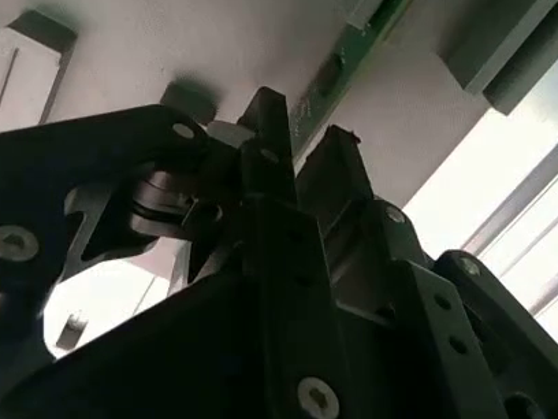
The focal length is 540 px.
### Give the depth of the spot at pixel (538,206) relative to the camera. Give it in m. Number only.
0.196

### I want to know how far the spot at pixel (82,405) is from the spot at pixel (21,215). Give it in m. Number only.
0.029

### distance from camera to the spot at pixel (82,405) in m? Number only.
0.061

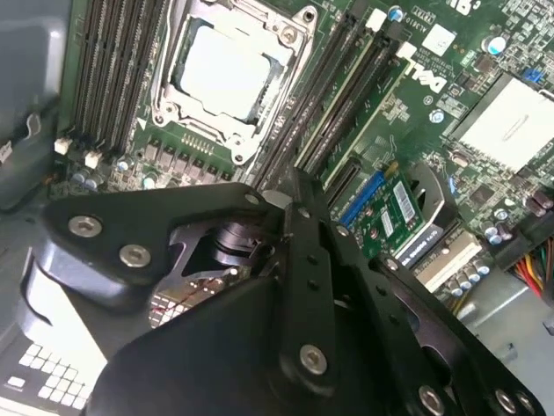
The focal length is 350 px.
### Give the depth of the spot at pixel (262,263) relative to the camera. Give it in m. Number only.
0.117

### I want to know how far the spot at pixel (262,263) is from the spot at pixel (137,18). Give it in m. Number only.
0.158

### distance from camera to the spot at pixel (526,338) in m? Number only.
0.221

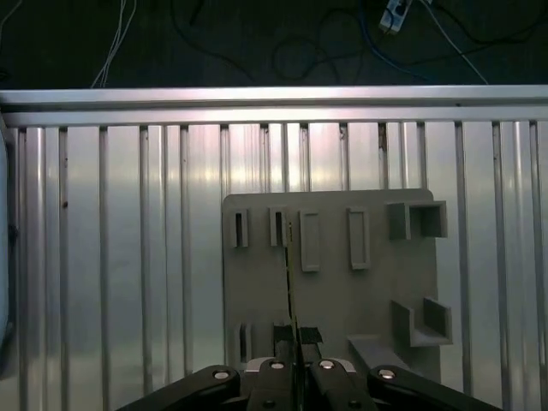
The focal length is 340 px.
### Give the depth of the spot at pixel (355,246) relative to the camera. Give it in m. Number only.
0.321

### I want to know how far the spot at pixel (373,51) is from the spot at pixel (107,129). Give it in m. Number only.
1.141

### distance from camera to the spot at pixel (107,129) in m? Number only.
0.337

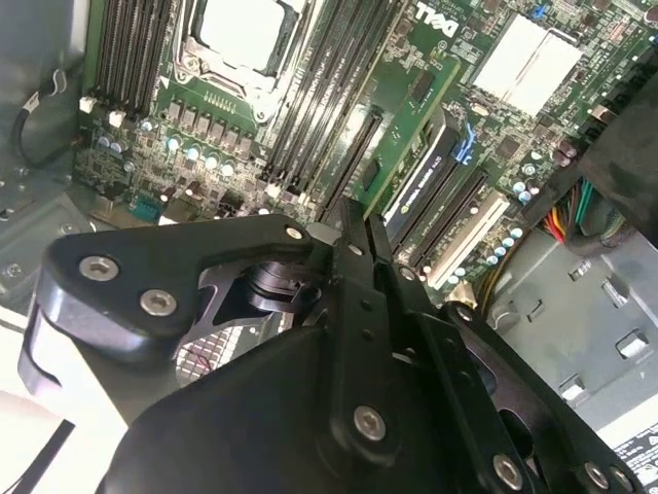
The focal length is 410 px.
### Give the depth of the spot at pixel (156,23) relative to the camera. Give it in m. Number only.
0.246

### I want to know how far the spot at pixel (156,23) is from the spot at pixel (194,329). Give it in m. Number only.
0.228

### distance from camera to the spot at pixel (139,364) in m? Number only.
0.071

